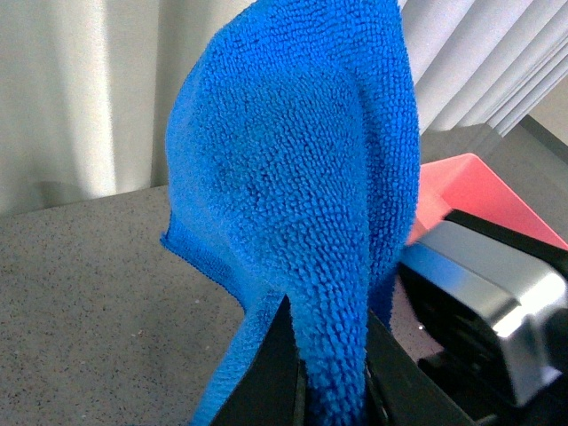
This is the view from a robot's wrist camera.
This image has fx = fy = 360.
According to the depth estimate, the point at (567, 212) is 798 millimeters from the camera.
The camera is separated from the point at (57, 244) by 415 millimeters.
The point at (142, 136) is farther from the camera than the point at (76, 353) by 69 millimeters.
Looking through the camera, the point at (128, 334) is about 374 millimeters away.
